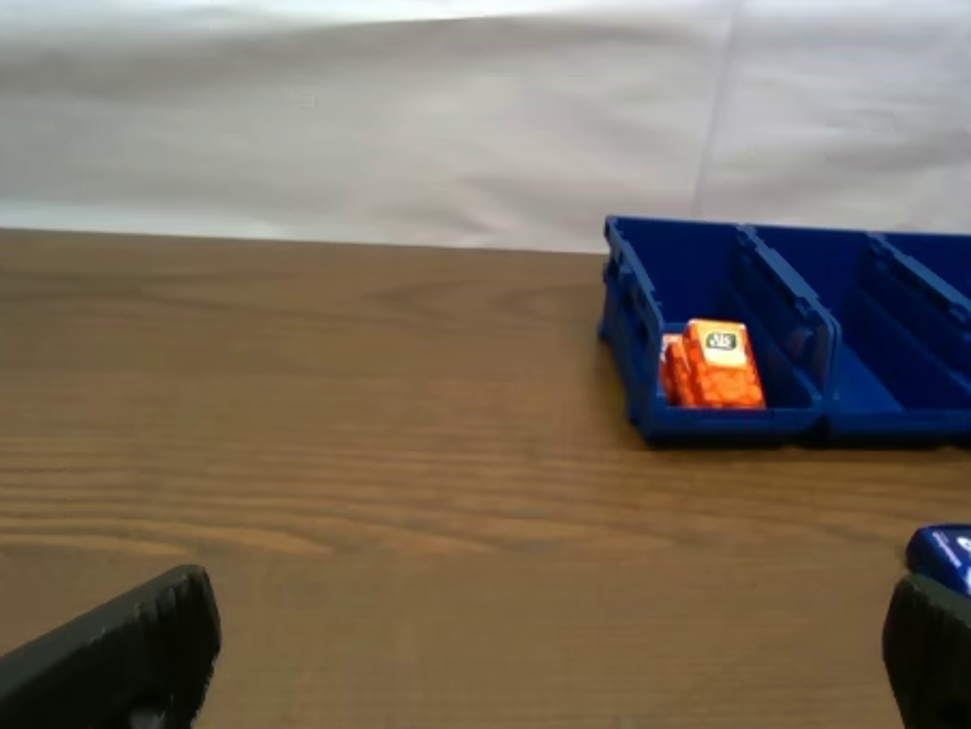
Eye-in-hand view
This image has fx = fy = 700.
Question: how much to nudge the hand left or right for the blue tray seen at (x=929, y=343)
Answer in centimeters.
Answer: right by 22.4 centimeters

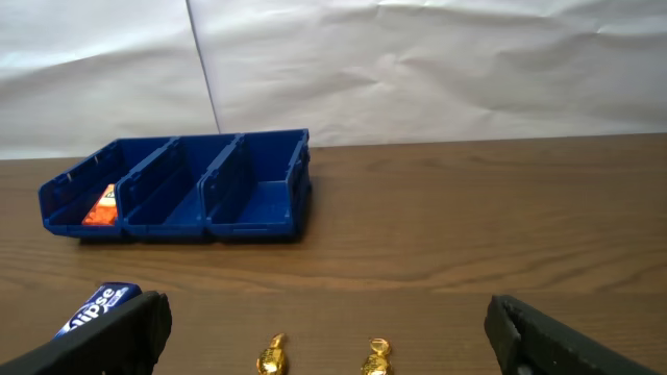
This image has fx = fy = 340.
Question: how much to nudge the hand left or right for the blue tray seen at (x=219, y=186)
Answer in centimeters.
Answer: left by 13.6 centimeters

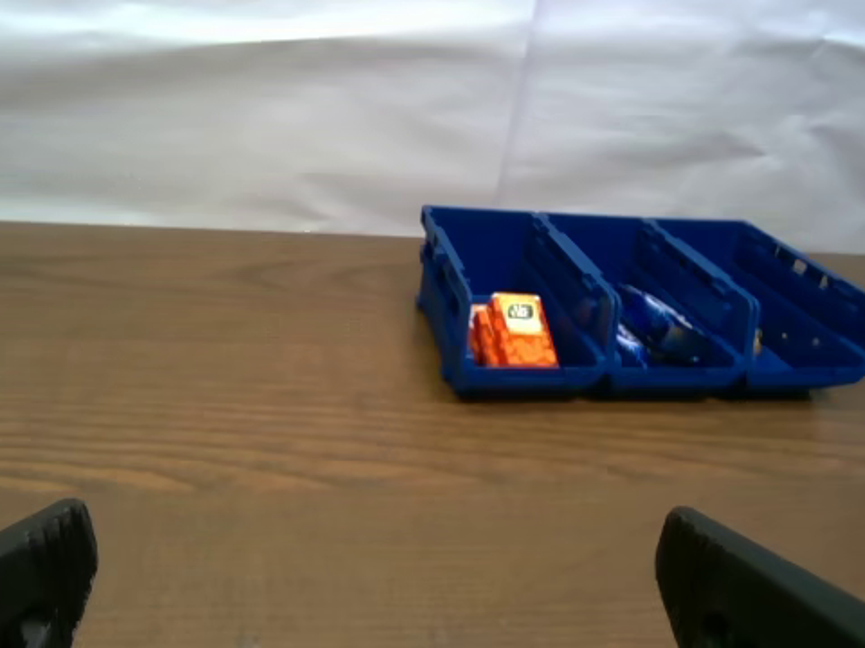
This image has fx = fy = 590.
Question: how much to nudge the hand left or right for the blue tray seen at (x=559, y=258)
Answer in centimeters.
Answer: right by 12.2 centimeters

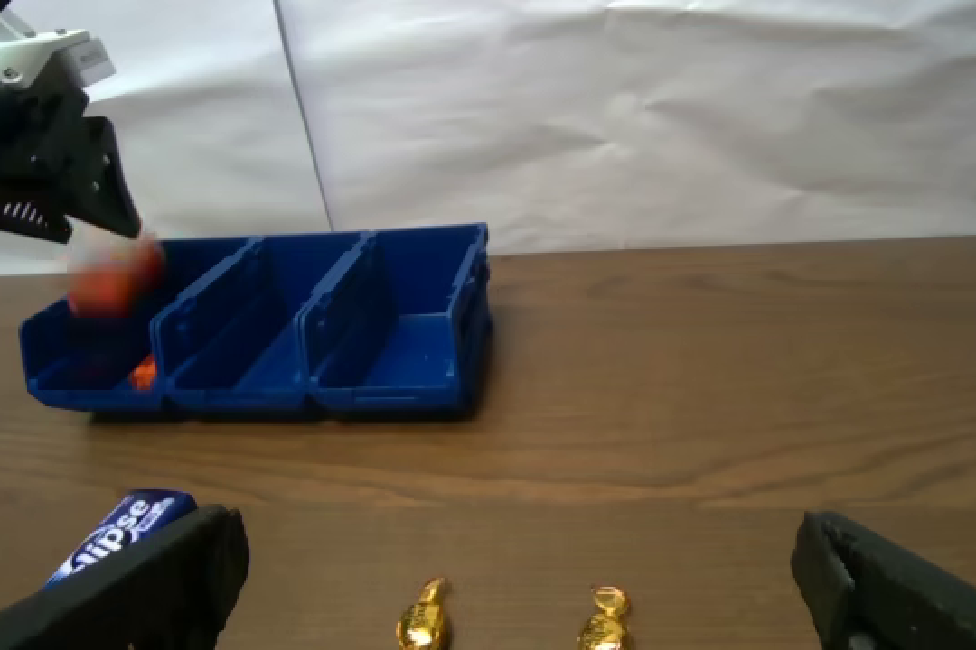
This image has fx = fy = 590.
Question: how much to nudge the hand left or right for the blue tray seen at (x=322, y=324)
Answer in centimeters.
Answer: left by 13.8 centimeters

